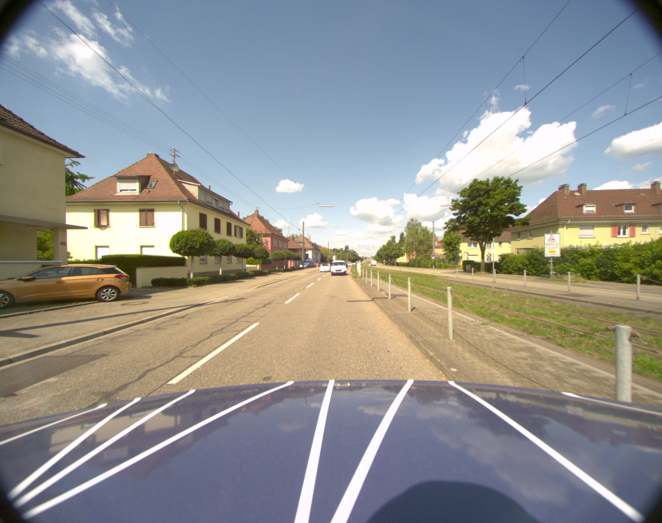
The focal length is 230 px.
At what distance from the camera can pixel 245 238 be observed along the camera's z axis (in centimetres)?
3095

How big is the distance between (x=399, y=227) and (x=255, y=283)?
1627 inches

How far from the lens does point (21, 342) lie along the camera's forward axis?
5.11 meters

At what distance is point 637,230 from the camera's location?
27.0 metres

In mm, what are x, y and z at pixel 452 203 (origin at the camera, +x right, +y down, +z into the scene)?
(15961, -8053, 30895)

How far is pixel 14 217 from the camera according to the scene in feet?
29.8

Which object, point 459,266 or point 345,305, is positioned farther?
point 459,266

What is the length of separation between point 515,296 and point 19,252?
2319cm

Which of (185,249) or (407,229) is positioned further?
(407,229)

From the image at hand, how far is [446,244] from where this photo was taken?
49.3m

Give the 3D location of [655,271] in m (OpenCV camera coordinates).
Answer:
(21.05, 0.49, 15.13)

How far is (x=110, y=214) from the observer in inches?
766

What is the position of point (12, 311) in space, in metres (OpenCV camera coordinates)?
(-10.90, 1.60, 7.92)

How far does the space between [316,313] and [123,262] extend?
14.6 m

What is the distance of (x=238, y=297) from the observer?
1195 centimetres

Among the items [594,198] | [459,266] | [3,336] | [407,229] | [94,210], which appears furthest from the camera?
[407,229]

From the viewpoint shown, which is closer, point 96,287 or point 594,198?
point 96,287

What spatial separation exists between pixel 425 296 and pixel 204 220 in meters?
19.8

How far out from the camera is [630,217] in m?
26.7

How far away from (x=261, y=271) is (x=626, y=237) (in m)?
44.2

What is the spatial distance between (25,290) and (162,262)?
9.14 meters

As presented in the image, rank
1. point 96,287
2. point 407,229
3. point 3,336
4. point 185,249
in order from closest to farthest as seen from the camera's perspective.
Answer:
1. point 3,336
2. point 96,287
3. point 185,249
4. point 407,229

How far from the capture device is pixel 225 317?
764cm
